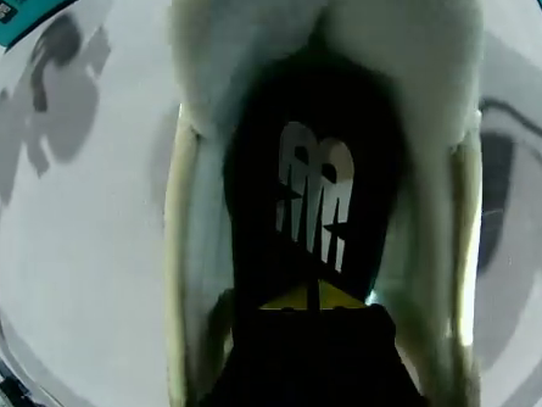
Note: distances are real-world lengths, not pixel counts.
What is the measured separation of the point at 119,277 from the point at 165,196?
71 millimetres

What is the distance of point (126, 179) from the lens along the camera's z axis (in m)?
0.151

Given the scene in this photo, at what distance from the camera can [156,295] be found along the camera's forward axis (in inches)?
5.95

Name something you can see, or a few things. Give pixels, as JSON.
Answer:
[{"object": "dark insole", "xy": [308, 194]}]

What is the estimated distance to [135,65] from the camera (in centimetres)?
14.9

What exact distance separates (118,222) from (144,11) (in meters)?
0.163

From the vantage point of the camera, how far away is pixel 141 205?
0.150 meters

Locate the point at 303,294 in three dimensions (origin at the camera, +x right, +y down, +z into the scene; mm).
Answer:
(12, 34, 93)

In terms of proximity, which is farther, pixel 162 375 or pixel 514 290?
pixel 162 375

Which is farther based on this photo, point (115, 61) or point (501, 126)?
point (115, 61)

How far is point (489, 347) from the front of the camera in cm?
12.2

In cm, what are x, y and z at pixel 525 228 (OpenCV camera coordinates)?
(17.7, 2.2, 11.6)

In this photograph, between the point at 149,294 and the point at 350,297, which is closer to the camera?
the point at 350,297

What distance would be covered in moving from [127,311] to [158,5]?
22.9 centimetres

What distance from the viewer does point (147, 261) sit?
0.151 meters

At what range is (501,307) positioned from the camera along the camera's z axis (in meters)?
0.120

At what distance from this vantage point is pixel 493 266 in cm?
12.1

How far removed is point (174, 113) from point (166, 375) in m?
0.186
